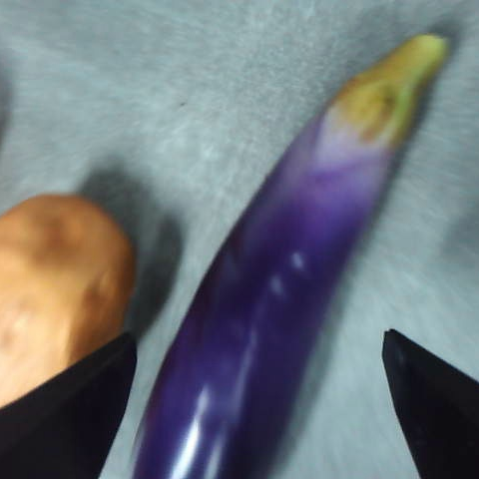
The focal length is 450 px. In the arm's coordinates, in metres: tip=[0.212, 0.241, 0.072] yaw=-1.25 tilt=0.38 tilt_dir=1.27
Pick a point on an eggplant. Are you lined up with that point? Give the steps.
Eggplant: at (266, 289)
Going straight down, the gripper lands at: (266, 341)
Error right in the picture ≈ -0.002 m
Error up in the picture ≈ 0.014 m
Picture right, in the arm's axes = (cos(yaw), sin(yaw)) = (cos(-1.25), sin(-1.25)) = (0.315, -0.949)
Picture up, in the arm's axes = (-sin(yaw), cos(yaw)) = (0.949, 0.315)
Move = error right * picture right + error up * picture up = -0.002 * (0.315, -0.949) + 0.014 * (0.949, 0.315) = (0.013, 0.006) m
Goal = tip + move = (0.212, 0.241) + (0.013, 0.006) = (0.225, 0.247) m
Length of the move = sqrt(0.013^2 + 0.006^2) = 0.014 m
Lined up (within 0.02 m)? 0.014 < 0.02, so yes
